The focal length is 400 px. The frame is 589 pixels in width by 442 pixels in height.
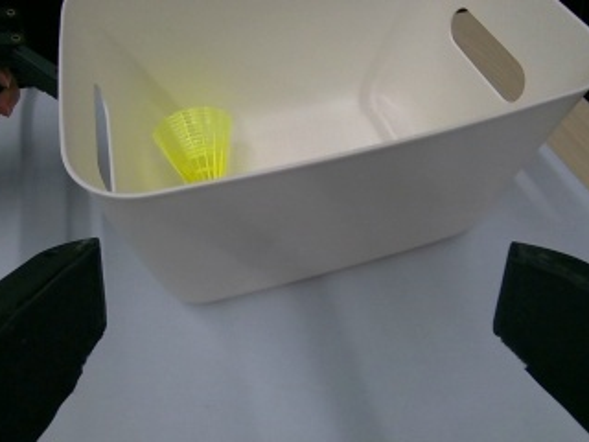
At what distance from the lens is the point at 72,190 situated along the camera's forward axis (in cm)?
32.9

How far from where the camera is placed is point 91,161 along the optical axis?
186 mm

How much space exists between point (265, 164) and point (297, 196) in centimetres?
16.9

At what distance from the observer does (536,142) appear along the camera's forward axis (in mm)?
216

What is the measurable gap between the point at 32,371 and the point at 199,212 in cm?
11.2

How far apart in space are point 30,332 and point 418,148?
0.159 metres

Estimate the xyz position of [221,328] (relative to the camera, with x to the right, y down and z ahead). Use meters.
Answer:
(-0.051, 0.074, 0.273)

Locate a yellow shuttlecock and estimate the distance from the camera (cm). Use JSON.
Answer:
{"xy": [196, 140], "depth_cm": 30.1}

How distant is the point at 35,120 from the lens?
0.368 meters

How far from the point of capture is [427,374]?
0.865ft

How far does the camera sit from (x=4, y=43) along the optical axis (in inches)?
9.09

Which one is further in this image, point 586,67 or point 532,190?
point 532,190

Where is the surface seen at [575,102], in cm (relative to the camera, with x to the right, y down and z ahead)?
(12.7, -5.4, 19.3)

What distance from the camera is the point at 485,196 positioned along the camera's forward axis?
10.07 inches

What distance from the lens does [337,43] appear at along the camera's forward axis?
1.111 ft

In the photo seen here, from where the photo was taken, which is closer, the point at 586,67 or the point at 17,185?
the point at 586,67

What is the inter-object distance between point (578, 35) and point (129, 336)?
0.314 meters
